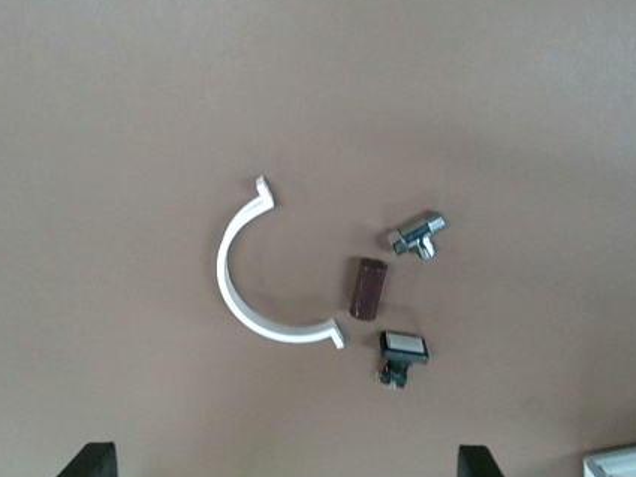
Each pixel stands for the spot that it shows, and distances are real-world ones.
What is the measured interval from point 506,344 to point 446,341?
70 mm

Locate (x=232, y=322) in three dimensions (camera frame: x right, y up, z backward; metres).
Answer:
(-0.093, -0.092, -0.630)

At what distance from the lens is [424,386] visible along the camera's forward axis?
66.5 cm

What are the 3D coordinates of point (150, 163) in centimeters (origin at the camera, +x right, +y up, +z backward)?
(-16.4, 7.3, -57.2)

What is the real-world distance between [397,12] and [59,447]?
0.608m

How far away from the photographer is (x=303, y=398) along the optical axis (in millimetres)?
665

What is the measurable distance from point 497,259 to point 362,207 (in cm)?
15.7

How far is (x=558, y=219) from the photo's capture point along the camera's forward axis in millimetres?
604

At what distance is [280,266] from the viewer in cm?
61.1

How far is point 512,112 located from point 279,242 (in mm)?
265

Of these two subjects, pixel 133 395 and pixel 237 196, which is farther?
pixel 133 395

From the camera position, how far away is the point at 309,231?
1.965 feet

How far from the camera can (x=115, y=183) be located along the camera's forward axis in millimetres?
577

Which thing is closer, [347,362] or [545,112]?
[545,112]

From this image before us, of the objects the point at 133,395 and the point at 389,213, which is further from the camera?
the point at 133,395

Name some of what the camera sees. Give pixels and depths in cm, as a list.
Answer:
- white curved clip (225,277): 60.0 cm

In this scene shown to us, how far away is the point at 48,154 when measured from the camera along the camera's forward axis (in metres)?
0.565

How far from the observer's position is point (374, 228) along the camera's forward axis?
23.64 inches
